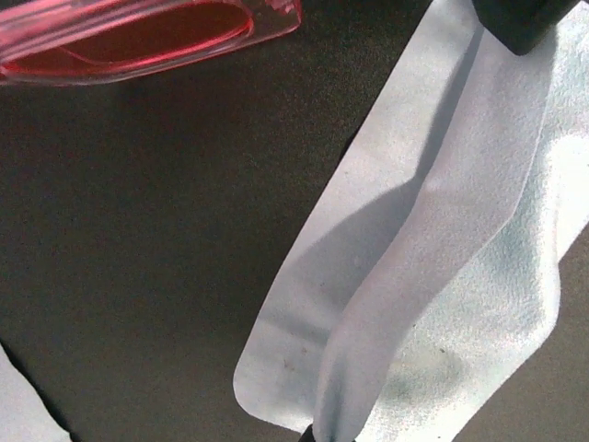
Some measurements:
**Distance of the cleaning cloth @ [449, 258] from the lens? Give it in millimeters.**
I'd estimate 96 mm.

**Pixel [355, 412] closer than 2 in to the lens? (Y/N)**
N

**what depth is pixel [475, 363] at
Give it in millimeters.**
Approximately 101 mm.

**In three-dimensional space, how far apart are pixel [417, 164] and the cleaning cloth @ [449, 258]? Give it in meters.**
It's about 0.025 m.

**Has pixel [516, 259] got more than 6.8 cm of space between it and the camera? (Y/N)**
Y

